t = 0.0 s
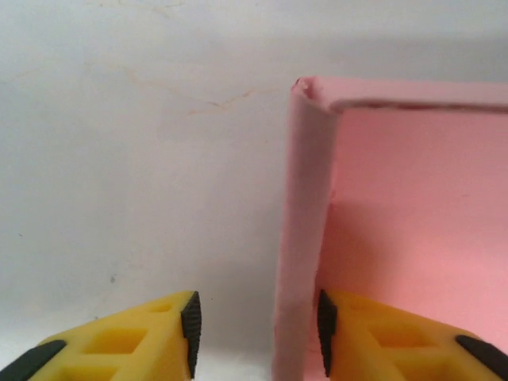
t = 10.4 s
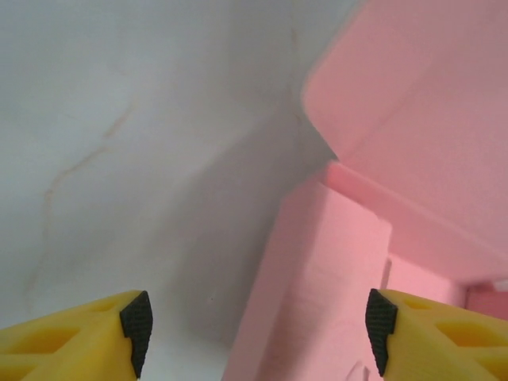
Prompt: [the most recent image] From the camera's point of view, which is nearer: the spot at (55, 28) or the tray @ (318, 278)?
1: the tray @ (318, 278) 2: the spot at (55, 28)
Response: 1

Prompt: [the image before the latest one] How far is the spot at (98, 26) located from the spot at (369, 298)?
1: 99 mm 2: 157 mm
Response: 2

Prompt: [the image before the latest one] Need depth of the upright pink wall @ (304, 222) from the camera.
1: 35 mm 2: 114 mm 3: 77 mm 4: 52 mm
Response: 2

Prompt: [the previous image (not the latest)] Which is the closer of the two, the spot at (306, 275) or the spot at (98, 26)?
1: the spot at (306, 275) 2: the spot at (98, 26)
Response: 1

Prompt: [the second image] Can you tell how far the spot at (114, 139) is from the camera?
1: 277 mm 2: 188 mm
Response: 2

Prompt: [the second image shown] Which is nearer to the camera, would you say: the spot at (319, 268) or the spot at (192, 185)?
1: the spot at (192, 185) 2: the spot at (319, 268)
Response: 2

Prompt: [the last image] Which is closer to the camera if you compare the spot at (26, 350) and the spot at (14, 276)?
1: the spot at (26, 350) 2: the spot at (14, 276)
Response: 1

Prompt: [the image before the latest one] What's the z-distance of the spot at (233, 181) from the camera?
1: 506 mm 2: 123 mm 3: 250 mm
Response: 2

